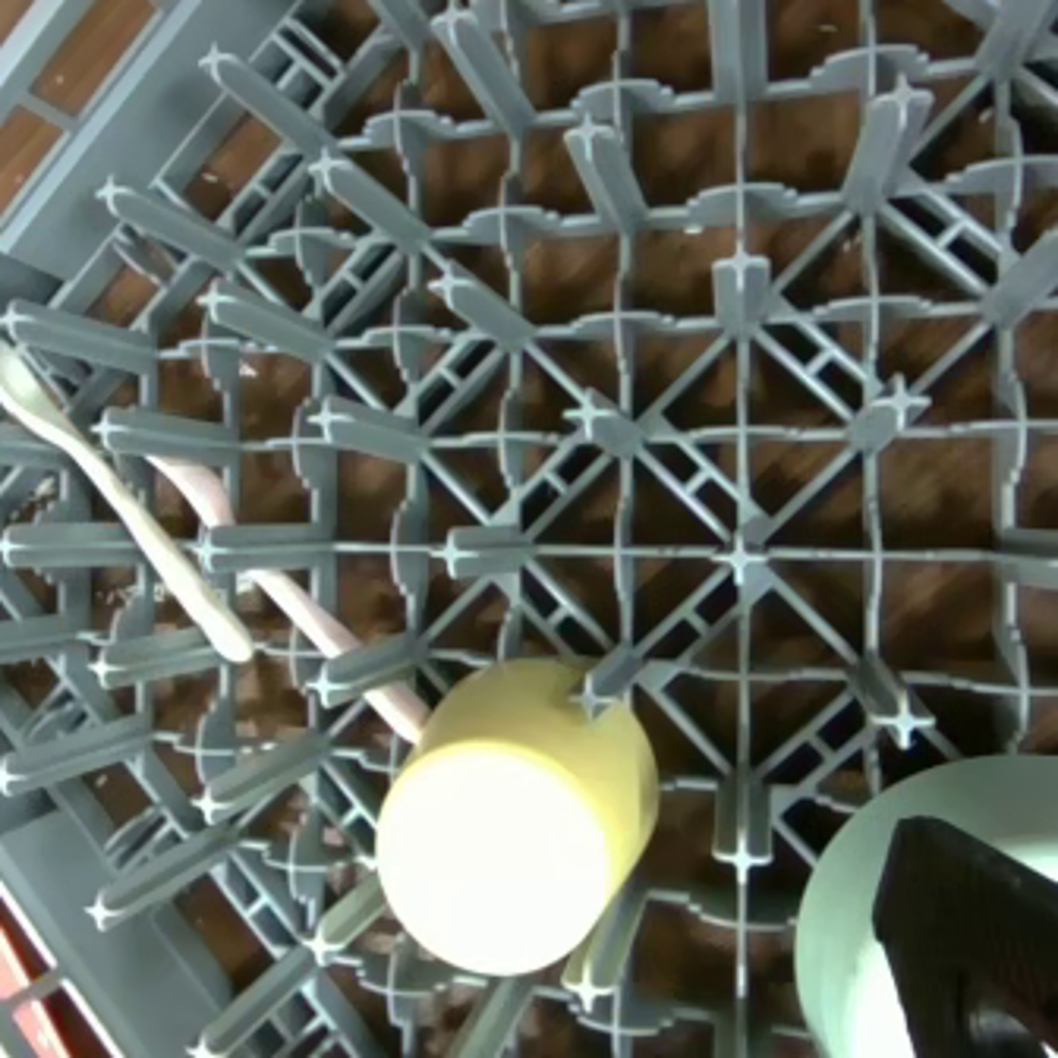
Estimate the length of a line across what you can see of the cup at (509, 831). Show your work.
Physical size ≈ 7.8 cm
Edges: (445, 961), (584, 683)
Apparent size = √((584 − 445)² + (961 − 683)²) = 311 px
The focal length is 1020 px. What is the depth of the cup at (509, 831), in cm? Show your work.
Distance = focal length × physical size / apparent size = 1020 × 7.8 / 311 = 25.6 cm
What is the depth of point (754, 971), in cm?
32.5
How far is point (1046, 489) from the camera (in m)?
0.306
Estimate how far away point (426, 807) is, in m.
0.250
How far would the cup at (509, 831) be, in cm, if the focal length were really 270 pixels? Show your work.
Distance = focal length × physical size / apparent size = 270 × 7.8 / 311 = 6.8 cm
